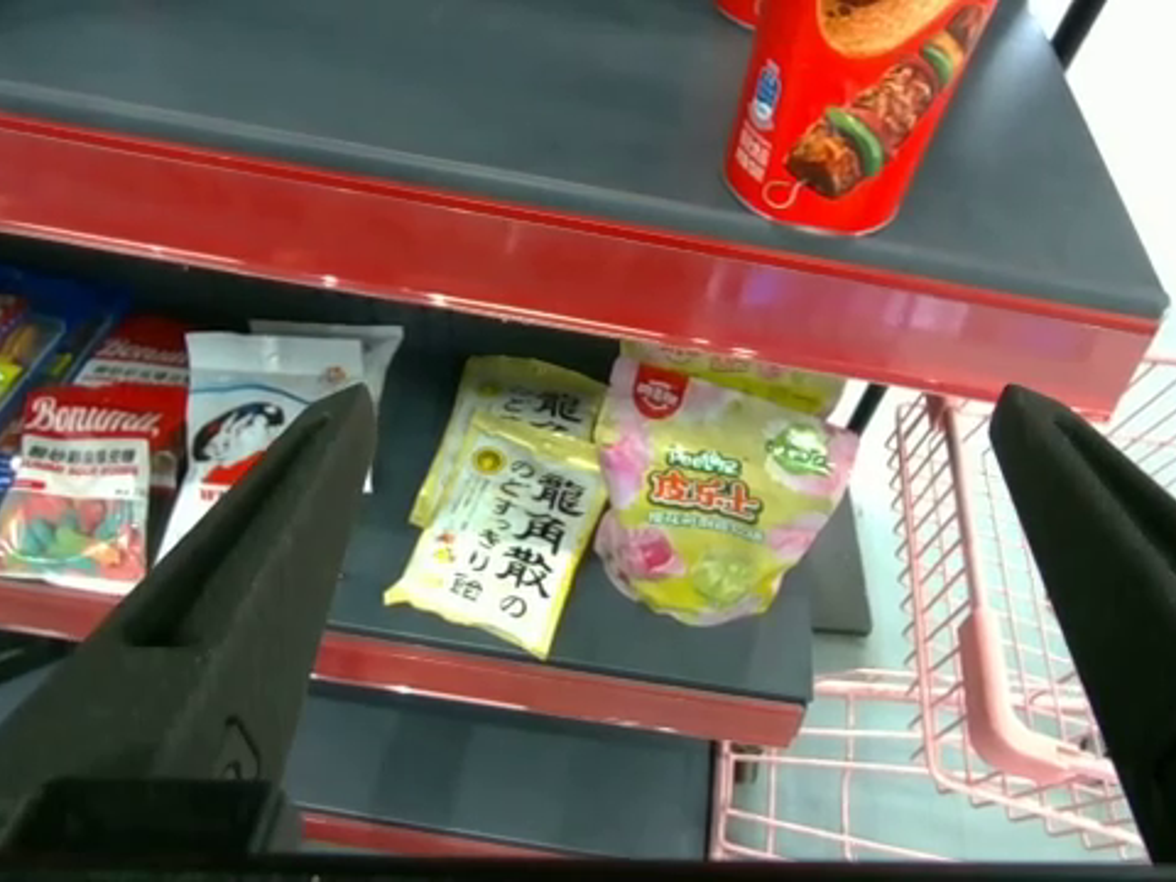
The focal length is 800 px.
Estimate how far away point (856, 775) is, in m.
1.073
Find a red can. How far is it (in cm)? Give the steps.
Location: (846, 91)
Endpoints: (747, 82), (936, 122)
Size in the image = √((936 - 747)² + (122 - 82)²) = 193 px
Actual size ≈ 6.0 cm
Depth = focal length · actual size / size in the image = 800 · 6.0 / 193 = 24.9 cm
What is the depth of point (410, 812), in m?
0.906
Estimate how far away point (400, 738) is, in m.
0.947
